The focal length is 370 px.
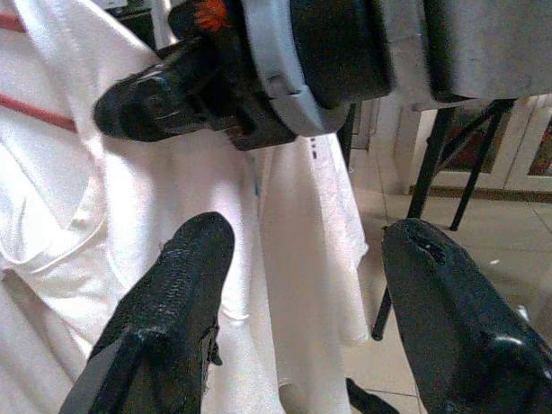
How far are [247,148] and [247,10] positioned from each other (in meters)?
0.06

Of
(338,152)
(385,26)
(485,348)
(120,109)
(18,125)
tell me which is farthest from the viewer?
(338,152)

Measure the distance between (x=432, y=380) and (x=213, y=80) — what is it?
113 millimetres

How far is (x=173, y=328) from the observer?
60 millimetres

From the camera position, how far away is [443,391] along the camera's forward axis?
2.57 inches

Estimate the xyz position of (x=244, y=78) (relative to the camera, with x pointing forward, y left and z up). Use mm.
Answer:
(123, 10, 43)

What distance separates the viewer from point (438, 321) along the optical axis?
0.07 metres

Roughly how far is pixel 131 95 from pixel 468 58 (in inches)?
4.49

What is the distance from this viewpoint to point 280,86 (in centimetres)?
11.6

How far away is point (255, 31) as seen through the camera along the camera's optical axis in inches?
4.29

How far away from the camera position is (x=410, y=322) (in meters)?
0.08

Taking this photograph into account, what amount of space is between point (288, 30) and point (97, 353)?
0.10 metres

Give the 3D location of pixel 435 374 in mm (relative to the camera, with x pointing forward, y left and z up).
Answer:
(67, -30, -31)

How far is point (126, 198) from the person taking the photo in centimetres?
18.1

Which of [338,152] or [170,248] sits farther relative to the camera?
[338,152]

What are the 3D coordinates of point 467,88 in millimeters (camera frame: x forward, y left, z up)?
(101, -53, 33)

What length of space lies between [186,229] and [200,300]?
22 millimetres

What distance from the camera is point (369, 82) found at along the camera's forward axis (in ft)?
0.37

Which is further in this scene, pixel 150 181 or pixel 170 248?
pixel 150 181

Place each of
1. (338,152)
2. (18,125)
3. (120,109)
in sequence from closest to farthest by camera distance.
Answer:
(120,109) → (18,125) → (338,152)

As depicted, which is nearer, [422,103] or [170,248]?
[170,248]

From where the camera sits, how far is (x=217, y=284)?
0.09 meters
